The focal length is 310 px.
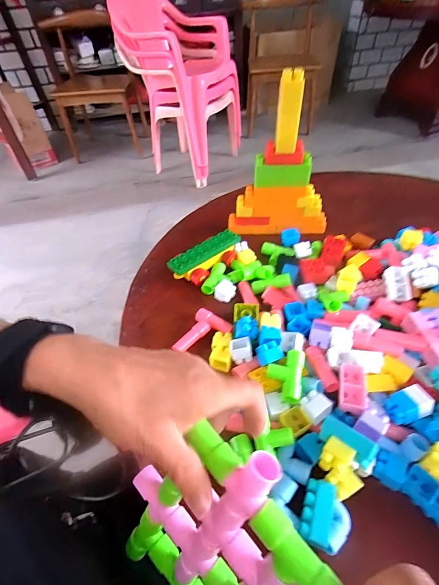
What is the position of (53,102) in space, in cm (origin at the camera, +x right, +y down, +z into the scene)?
(-112.5, -128.8, 208.6)

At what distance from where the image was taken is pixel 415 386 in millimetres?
315

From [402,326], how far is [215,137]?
7.130 feet

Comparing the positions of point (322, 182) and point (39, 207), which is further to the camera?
point (39, 207)

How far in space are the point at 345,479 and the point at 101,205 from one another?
172.4cm

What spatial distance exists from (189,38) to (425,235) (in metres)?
1.752

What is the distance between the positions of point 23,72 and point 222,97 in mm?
1393

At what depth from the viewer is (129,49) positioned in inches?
54.09

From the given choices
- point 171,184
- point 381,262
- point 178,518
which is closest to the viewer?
point 178,518

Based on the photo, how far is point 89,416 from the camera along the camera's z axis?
18.6 cm

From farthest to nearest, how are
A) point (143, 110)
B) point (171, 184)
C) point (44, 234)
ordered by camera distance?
point (143, 110)
point (171, 184)
point (44, 234)

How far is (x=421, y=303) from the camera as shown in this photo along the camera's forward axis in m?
0.409

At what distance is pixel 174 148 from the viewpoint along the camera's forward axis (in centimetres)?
202.2

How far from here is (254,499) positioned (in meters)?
0.181

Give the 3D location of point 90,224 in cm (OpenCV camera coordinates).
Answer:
(-63.1, -33.5, 151.2)

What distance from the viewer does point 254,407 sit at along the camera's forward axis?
217mm

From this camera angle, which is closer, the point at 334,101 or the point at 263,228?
the point at 263,228

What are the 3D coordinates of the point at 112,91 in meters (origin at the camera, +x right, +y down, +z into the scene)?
(-0.597, -1.116, 1.714)

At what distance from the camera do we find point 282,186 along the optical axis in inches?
20.05

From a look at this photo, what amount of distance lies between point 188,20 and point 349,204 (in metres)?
1.501

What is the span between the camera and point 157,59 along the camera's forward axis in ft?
4.436

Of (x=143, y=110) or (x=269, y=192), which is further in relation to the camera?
(x=143, y=110)

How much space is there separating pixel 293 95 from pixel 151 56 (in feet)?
4.225
